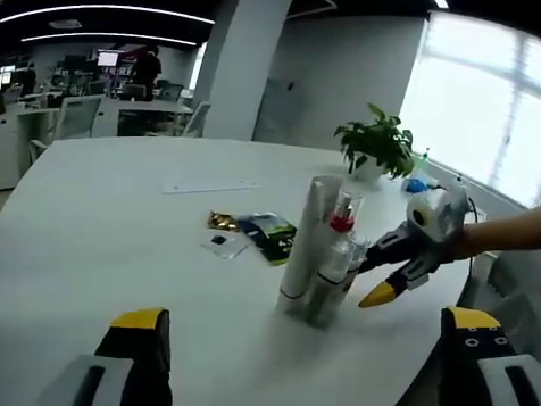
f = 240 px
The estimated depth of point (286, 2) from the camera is 2.41 m.
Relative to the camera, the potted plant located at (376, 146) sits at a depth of 0.95 m.
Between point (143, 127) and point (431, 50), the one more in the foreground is point (431, 50).
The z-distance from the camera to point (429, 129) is 2.00 m.
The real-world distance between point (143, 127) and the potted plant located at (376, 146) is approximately 3.01 m.
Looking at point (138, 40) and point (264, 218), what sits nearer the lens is point (264, 218).
